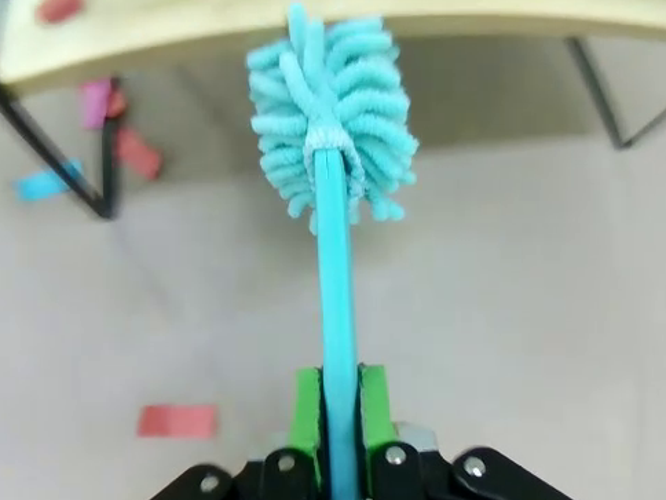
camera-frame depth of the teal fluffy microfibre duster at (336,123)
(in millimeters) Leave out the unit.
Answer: 156
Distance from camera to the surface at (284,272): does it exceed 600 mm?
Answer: No.
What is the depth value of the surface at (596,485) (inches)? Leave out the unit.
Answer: 11.6
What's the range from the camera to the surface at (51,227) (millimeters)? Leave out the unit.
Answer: 309
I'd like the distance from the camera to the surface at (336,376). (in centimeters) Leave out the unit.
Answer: 13.1
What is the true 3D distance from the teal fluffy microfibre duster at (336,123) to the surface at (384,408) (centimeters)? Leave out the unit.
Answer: 8.8
